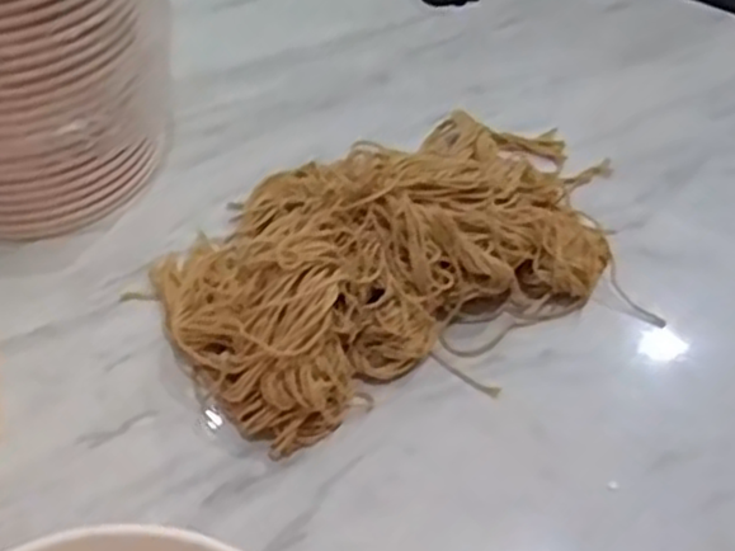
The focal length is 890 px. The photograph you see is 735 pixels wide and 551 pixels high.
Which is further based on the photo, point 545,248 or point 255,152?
point 255,152

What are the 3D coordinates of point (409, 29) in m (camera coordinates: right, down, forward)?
(0.032, -0.189, 0.687)

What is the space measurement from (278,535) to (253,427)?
0.173 ft

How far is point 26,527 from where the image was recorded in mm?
400

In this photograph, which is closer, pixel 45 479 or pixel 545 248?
pixel 45 479

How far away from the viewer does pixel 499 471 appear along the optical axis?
0.45 m

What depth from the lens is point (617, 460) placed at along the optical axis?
18.01 inches

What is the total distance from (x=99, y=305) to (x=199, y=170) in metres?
0.12

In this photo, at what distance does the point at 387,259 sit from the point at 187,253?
0.13 m

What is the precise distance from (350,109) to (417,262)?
0.637 ft

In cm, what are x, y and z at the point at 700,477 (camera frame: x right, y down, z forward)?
(16.7, 10.2, 45.6)

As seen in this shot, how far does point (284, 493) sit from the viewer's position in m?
0.43

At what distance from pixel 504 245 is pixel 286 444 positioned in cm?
15.9

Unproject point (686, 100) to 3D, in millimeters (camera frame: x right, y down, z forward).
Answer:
(223, -123, 636)

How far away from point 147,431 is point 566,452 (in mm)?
213

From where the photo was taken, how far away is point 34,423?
440 mm

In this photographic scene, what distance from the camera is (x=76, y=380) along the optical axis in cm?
46.0

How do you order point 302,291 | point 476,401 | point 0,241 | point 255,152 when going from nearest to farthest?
point 302,291 < point 476,401 < point 0,241 < point 255,152

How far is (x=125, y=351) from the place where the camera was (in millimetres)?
474

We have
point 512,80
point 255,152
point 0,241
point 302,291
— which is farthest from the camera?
point 512,80

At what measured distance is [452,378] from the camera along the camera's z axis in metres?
0.48

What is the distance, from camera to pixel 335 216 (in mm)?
461
